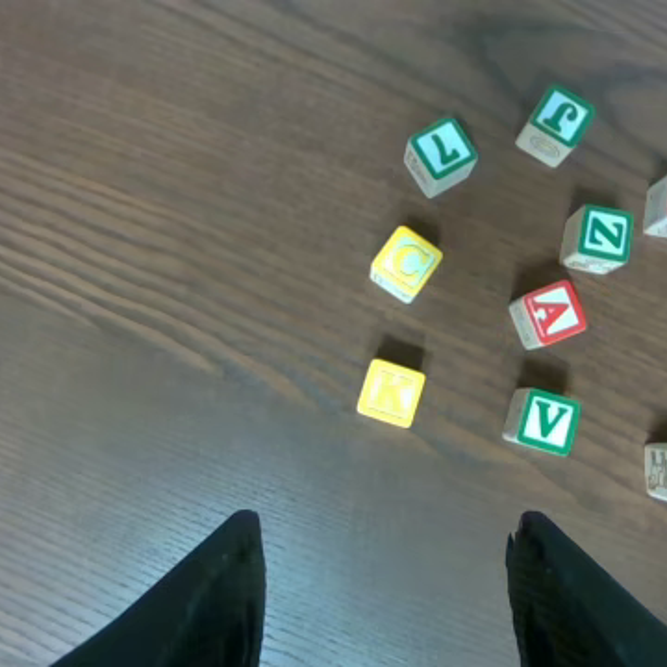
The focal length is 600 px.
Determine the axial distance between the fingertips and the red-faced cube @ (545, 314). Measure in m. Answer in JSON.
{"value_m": 0.231}
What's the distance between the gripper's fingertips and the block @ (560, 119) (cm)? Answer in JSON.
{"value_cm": 31.2}
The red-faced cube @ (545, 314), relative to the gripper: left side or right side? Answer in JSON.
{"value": "right"}
